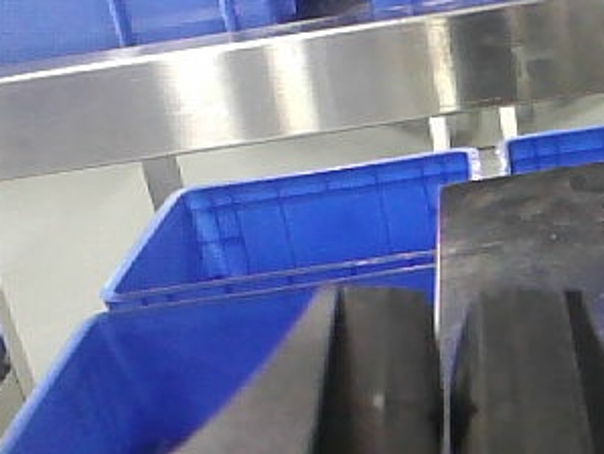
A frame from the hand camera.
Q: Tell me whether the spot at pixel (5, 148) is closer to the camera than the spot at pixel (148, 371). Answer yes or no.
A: yes
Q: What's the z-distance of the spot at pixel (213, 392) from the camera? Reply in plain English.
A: The spot at pixel (213, 392) lies at roughly 113.1 centimeters from the camera.
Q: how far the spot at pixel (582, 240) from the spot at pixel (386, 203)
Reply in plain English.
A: The direct distance between the spot at pixel (582, 240) and the spot at pixel (386, 203) works out to 89.6 centimeters.
